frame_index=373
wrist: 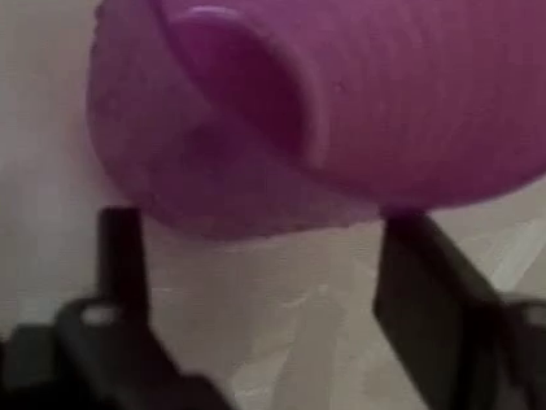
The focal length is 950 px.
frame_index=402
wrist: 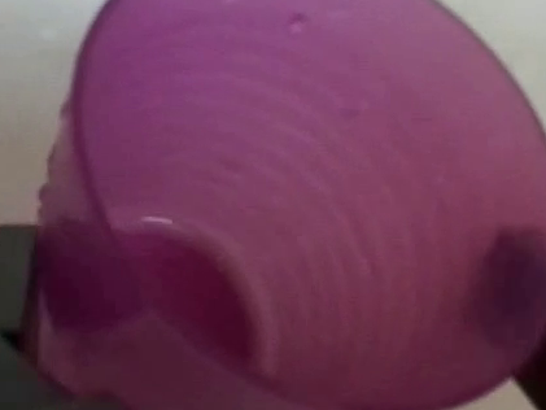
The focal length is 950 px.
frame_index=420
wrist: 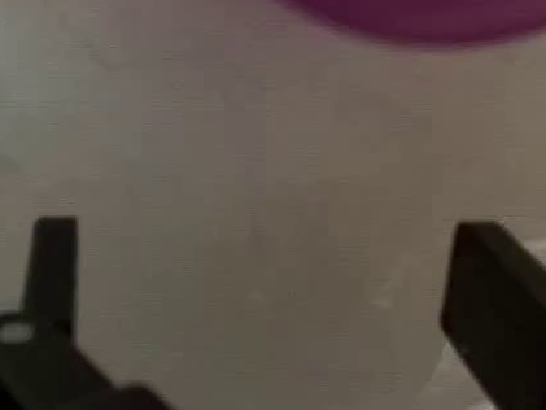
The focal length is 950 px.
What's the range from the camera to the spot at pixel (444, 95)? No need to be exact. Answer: 21 cm
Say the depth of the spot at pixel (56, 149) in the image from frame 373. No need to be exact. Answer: 20 cm
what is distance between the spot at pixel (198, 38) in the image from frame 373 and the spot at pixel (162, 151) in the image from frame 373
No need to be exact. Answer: 6 cm
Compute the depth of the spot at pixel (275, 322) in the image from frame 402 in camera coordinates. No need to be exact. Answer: 20 cm
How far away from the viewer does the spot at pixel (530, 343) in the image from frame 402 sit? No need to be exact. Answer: 14 cm
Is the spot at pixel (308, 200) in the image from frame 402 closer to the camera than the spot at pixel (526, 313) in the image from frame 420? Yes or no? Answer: no
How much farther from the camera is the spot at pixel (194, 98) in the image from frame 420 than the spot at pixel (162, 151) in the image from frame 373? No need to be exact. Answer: 4 cm
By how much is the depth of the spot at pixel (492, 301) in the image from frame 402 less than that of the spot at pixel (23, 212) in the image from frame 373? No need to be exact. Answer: 3 cm
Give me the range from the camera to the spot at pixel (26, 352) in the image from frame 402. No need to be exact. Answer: 13 cm
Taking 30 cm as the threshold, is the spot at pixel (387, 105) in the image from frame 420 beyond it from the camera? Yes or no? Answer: no
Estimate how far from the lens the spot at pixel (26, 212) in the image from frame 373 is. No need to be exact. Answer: 19 cm
